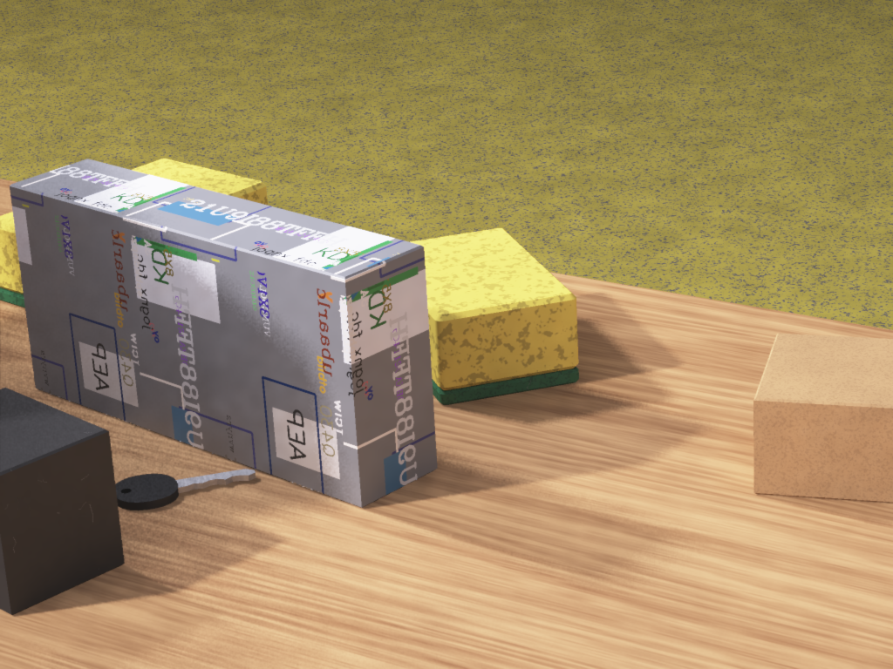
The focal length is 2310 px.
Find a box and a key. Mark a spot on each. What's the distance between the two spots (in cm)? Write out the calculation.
Box: pixel (230, 326), depth ~ 86.0 cm
Key: pixel (168, 488), depth ~ 85.8 cm
Difference across the image ~ 6.4 cm
Depth difference = 86.0 - 85.8 = 0.2 cm
Total distance = sqrt(difference across the image**2 + depth difference**2) = sqrt(6.4**2 + 0.2**2) = 6.4 cm
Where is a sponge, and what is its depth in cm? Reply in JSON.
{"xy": [495, 319], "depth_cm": 91.7}
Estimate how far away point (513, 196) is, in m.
3.05
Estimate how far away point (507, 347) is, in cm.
92.3
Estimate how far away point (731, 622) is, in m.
0.75
